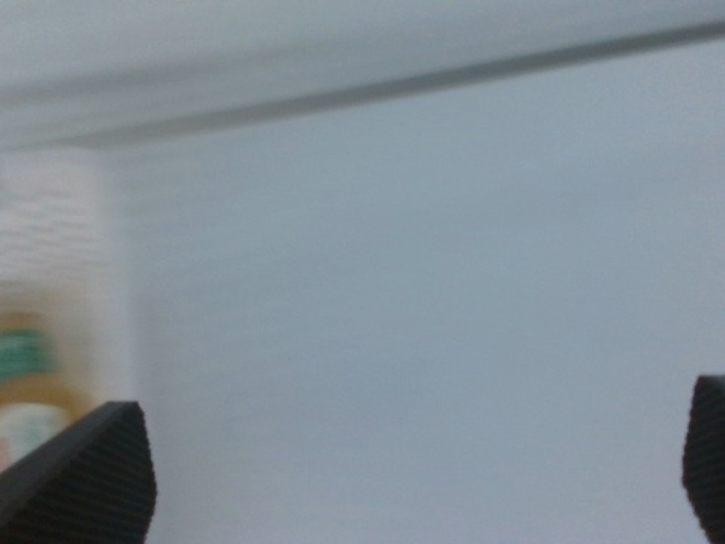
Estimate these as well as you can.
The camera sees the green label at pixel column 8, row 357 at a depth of 404 millimeters.
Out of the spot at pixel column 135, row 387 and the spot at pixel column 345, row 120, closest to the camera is the spot at pixel column 135, row 387.
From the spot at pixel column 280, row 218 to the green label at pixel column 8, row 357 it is 191 millimeters.
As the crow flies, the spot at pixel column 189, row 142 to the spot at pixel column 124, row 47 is 76 millimeters.
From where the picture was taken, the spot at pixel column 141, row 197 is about 488 millimeters away.
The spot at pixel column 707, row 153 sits 545 millimeters from the camera.
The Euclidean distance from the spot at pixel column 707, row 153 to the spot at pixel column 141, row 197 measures 440 millimeters.
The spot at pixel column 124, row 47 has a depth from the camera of 487 millimeters.
